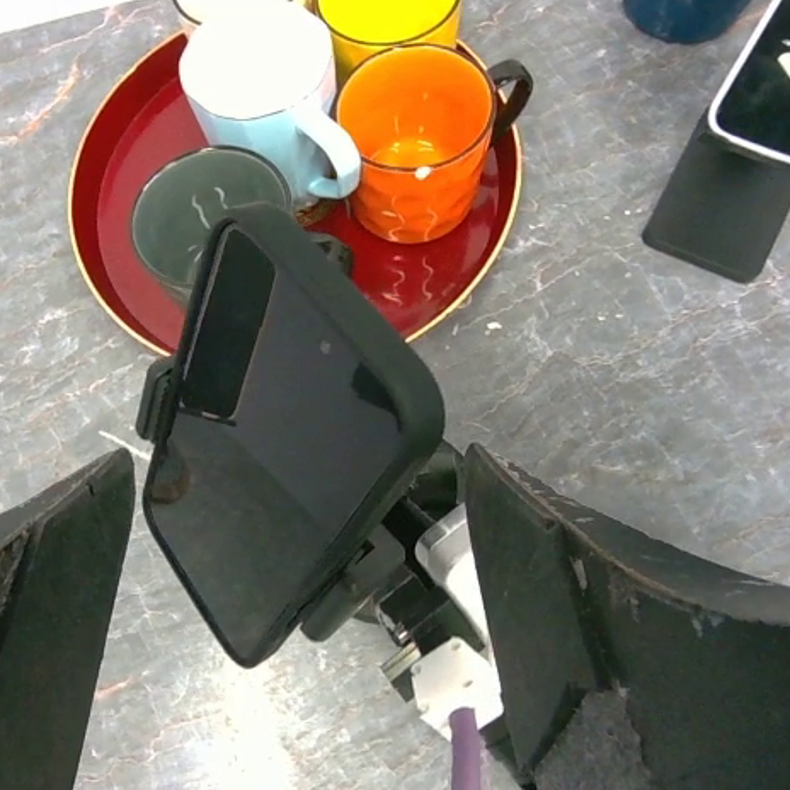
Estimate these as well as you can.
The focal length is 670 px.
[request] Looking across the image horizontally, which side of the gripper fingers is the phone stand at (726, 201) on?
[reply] right
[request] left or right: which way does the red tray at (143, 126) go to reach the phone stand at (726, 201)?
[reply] right
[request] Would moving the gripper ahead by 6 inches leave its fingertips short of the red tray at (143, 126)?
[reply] yep
